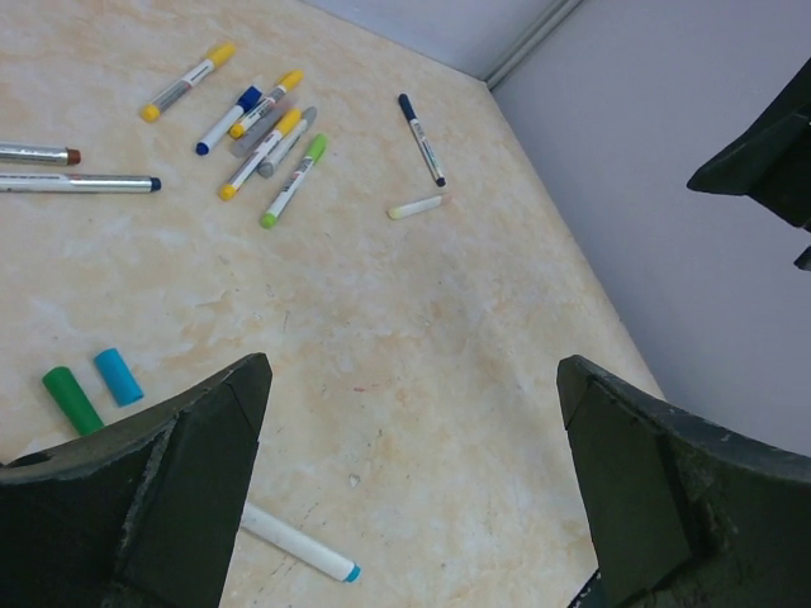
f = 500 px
(1) How far is the small blue pen cap @ x=110, y=366 from me, looking through this camera?
Solution: 258 millimetres.
(2) how far is the green pen @ x=317, y=148 in front of gripper along the direction its pointing
Solution: 328 millimetres.
(3) distance left right from fingers to the white pen barrel @ x=257, y=522?
Solution: 87 millimetres to the left.
(4) how far is the green pen @ x=317, y=148 off the gripper centerline, left or right?
Solution: 93 millimetres to the left.
